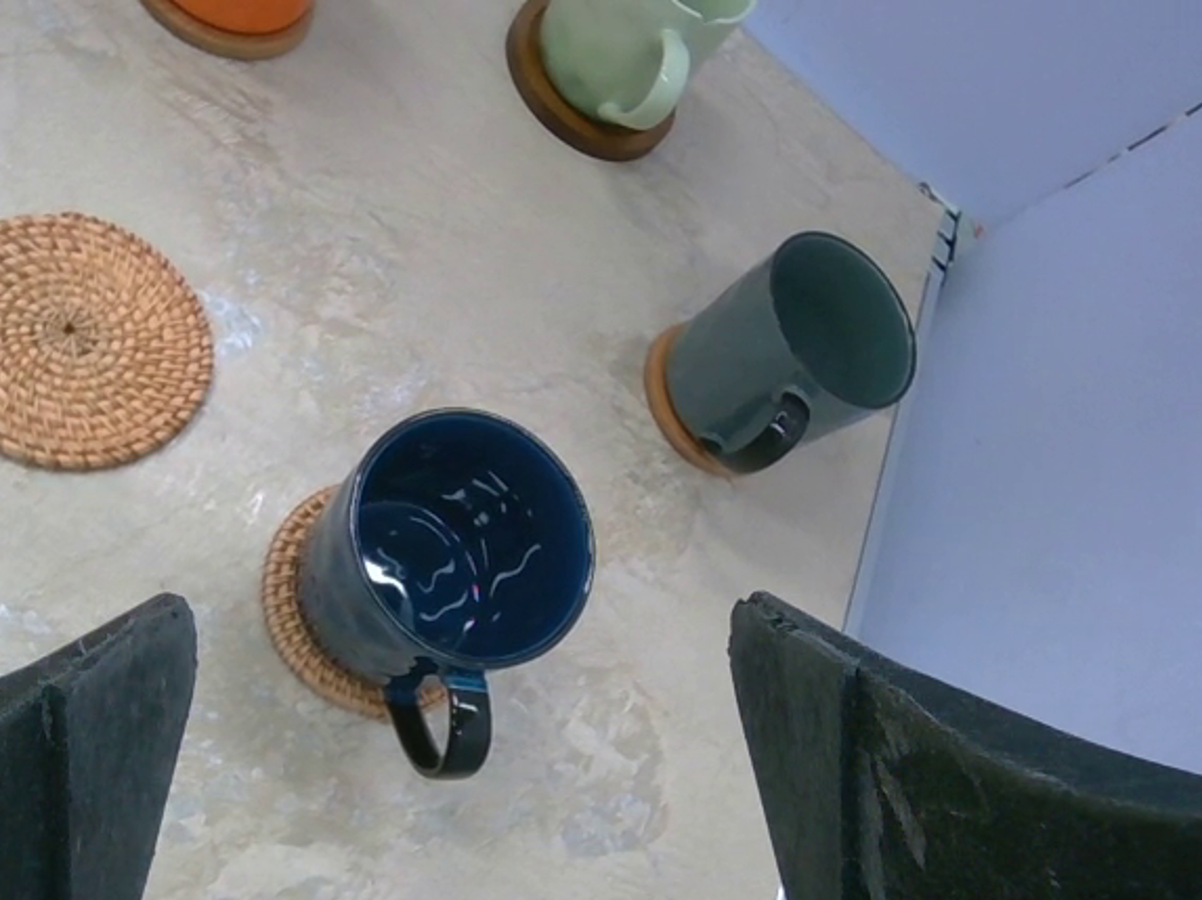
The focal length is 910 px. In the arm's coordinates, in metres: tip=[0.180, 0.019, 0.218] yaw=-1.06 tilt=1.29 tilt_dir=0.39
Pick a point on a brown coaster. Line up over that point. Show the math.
Brown coaster: pixel (63, 340)
Going straight down, the gripper lands at: (235, 752)
Offset right in the picture ≈ -0.081 m
Offset up in the picture ≈ 0.148 m
Picture right, in the arm's axes = (cos(yaw), sin(yaw)) = (cos(-1.06), sin(-1.06)) = (0.489, -0.872)
Picture up, in the arm's axes = (-sin(yaw), cos(yaw)) = (0.872, 0.489)
Move = offset right × picture right + offset up × picture up = -0.081 × (0.489, -0.872) + 0.148 × (0.872, 0.489) = (0.089, 0.143) m
Goal = tip + move = (0.180, 0.019) + (0.089, 0.143) = (0.269, 0.162) m
Length of the move = √(0.089² + 0.143²) = 0.168 m
Lined up before moving (within 0.02 m)? 0.168 ≥ 0.02, so no
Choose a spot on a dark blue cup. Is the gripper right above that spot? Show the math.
Dark blue cup: pixel (445, 565)
Going straight down, the gripper lands at: (235, 752)
Offset right in the picture ≈ 0.077 m
Offset up in the picture ≈ 0.078 m
Picture right, in the arm's axes = (cos(yaw), sin(yaw)) = (cos(-1.06), sin(-1.06)) = (0.489, -0.872)
Picture up, in the arm's axes = (-sin(yaw), cos(yaw)) = (0.872, 0.489)
Move = offset right × picture right + offset up × picture up = 0.077 × (0.489, -0.872) + 0.078 × (0.872, 0.489) = (0.106, -0.029) m
Goal = tip + move = (0.180, 0.019) + (0.106, -0.029) = (0.286, -0.010) m
Length of the move = √(0.106² + (-0.029)²) = 0.110 m
Lined up (within 0.02 m)? 0.110 ≥ 0.02, so no
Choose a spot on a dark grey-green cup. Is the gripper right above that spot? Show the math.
Dark grey-green cup: pixel (791, 361)
Going straight down, the gripper lands at: (235, 752)
Offset right in the picture ≈ 0.206 m
Offset up in the picture ≈ 0.165 m
Picture right, in the arm's axes = (cos(yaw), sin(yaw)) = (cos(-1.06), sin(-1.06)) = (0.489, -0.872)
Picture up, in the arm's axes = (-sin(yaw), cos(yaw)) = (0.872, 0.489)
Move = offset right × picture right + offset up × picture up = 0.206 × (0.489, -0.872) + 0.165 × (0.872, 0.489) = (0.245, -0.099) m
Goal = tip + move = (0.180, 0.019) + (0.245, -0.099) = (0.425, -0.080) m
Length of the move = √(0.245² + (-0.099)²) = 0.264 m
Lined up (within 0.02 m)? 0.264 ≥ 0.02, so no
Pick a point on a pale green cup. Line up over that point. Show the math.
Pale green cup: pixel (624, 47)
Going straight down, the gripper lands at: (235, 752)
Offset right in the picture ≈ 0.147 m
Offset up in the picture ≈ 0.345 m
Picture right, in the arm's axes = (cos(yaw), sin(yaw)) = (cos(-1.06), sin(-1.06)) = (0.489, -0.872)
Picture up, in the arm's axes = (-sin(yaw), cos(yaw)) = (0.872, 0.489)
Move = offset right × picture right + offset up × picture up = 0.147 × (0.489, -0.872) + 0.345 × (0.872, 0.489) = (0.373, 0.041) m
Goal = tip + move = (0.180, 0.019) + (0.373, 0.041) = (0.553, 0.060) m
Length of the move = √(0.373² + 0.041²) = 0.375 m
Lined up before moving (within 0.02 m)? 0.375 ≥ 0.02, so no
